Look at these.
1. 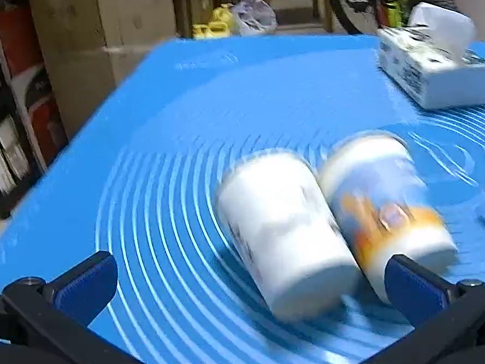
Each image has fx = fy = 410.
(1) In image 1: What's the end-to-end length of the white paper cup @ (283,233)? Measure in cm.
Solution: 9
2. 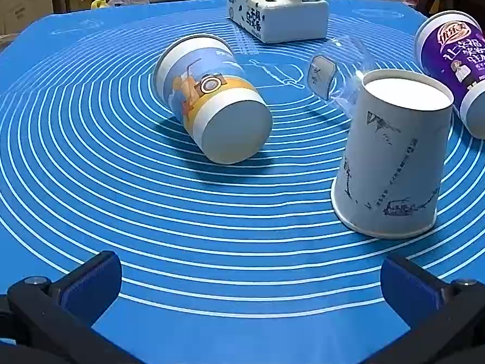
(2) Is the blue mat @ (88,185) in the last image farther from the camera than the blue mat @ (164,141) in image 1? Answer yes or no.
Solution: No
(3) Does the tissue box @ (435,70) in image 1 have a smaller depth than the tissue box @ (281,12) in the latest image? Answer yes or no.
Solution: Yes
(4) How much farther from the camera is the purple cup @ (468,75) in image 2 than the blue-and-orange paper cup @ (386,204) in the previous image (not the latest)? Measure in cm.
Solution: 8
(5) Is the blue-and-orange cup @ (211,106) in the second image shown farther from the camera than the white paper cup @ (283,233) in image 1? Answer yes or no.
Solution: Yes
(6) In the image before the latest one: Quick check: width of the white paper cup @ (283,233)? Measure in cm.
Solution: 5
